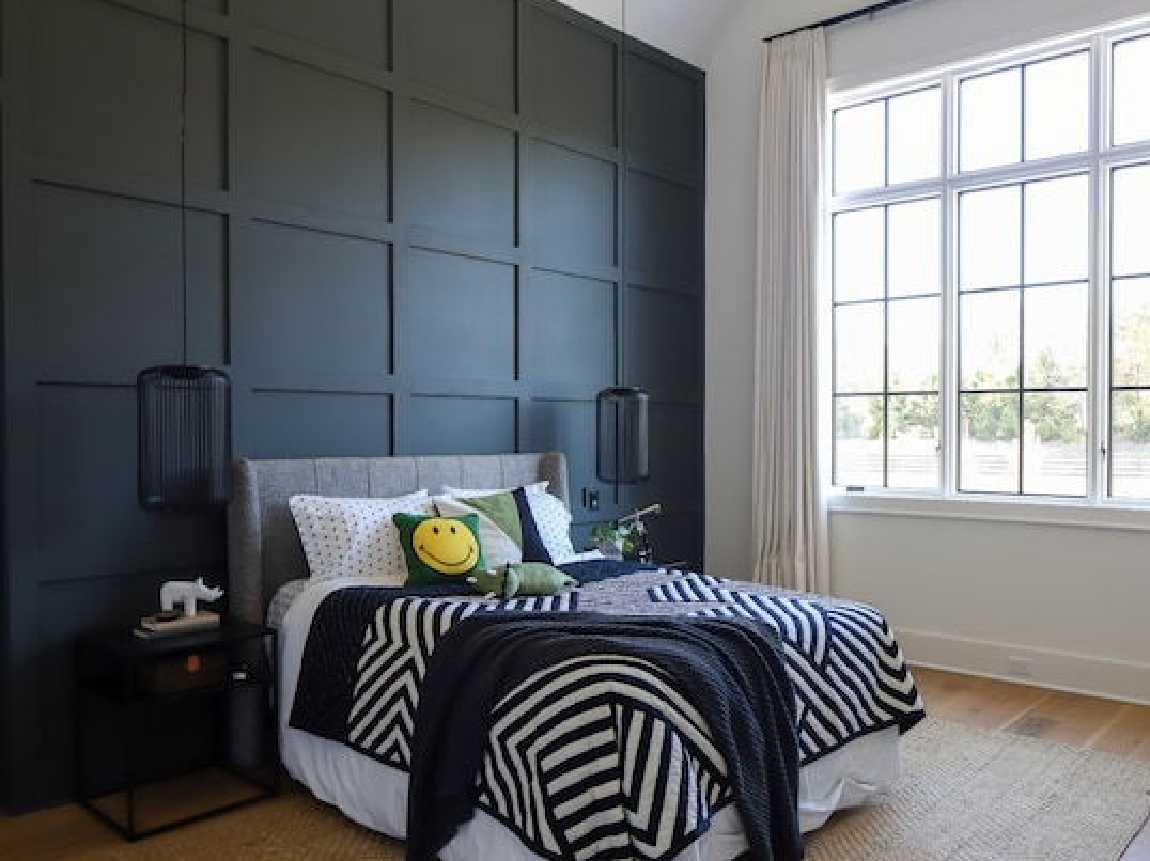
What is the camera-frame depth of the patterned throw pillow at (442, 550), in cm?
342.0
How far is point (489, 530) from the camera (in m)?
3.744
